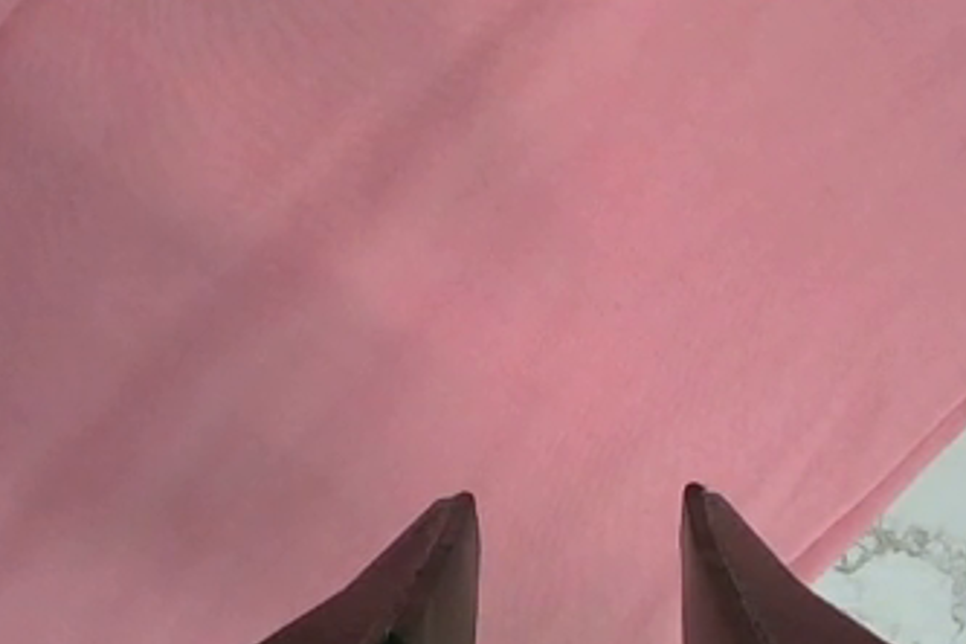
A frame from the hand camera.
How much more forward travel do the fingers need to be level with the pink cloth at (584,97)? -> Approximately 7.1 cm.
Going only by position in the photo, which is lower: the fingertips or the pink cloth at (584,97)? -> The fingertips.
